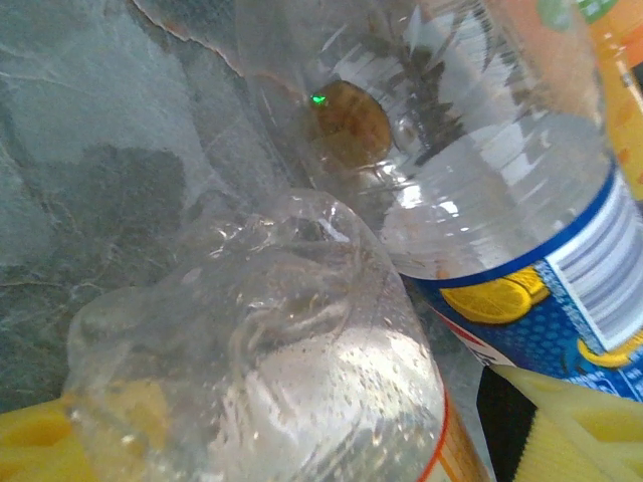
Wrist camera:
In camera coordinates, the blue lemon-printed label at (522, 261) has a depth of nine centimetres.
Point (129, 316) sits nine centimetres from the camera.
From point (197, 188) to point (559, 257) it is nine centimetres.
The distance of the blue lemon-printed label at (522, 261) from point (188, 191) is about eight centimetres.
The camera is separated from point (559, 257) by nine centimetres.
In this image, the depth of point (328, 180) is roughly eleven centimetres.
Point (188, 191) lies at roughly ten centimetres from the camera.
Point (564, 200) appears at a camera distance of eight centimetres.
